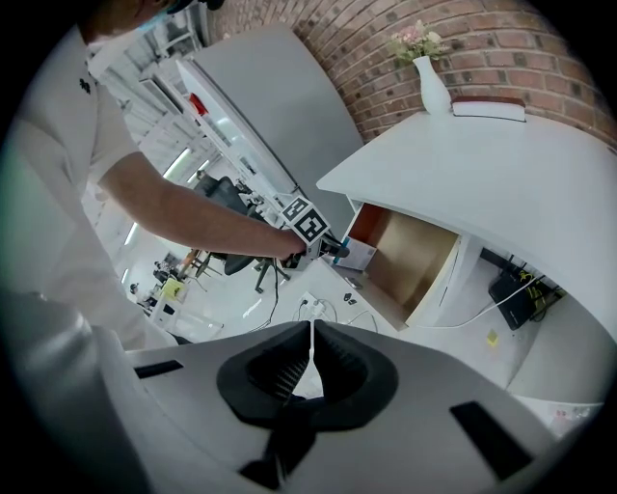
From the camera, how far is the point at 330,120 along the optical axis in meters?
0.639

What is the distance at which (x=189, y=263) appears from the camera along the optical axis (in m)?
2.353

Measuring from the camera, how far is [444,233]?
0.968 ft

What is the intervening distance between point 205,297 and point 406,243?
11.135 feet

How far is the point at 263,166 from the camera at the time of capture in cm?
70.7

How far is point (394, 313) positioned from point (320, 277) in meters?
0.984

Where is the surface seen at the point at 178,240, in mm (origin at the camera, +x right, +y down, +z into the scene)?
(-239, -11, 213)

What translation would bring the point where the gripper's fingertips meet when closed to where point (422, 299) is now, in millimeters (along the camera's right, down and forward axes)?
(219, 46, 117)

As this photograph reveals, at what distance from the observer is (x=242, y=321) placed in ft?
4.940

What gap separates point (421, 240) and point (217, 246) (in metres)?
0.494

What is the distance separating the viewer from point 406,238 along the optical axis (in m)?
0.386

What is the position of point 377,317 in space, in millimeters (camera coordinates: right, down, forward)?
(141, 149, 270)

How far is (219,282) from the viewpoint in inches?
100.17

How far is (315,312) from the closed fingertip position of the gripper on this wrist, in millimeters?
1061

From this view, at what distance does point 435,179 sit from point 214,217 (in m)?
0.375

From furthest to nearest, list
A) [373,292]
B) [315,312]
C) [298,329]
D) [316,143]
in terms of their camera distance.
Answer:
1. [315,312]
2. [316,143]
3. [373,292]
4. [298,329]

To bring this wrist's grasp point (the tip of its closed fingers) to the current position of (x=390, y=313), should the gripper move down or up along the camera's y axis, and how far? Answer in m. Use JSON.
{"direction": "down", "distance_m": 0.099}

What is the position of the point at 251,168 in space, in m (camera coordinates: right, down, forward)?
(-0.487, -0.652, 1.077)

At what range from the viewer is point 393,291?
37.2 cm

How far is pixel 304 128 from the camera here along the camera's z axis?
614 mm

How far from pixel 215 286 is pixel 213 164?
4107 millimetres

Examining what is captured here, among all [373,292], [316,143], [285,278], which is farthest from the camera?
[285,278]

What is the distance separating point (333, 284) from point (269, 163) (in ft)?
3.141

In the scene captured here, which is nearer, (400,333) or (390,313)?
(400,333)

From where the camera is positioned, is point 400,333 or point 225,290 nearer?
point 400,333

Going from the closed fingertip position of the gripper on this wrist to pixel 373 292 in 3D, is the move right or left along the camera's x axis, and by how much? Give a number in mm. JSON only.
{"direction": "right", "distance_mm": 180}

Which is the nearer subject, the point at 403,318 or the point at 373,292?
the point at 403,318
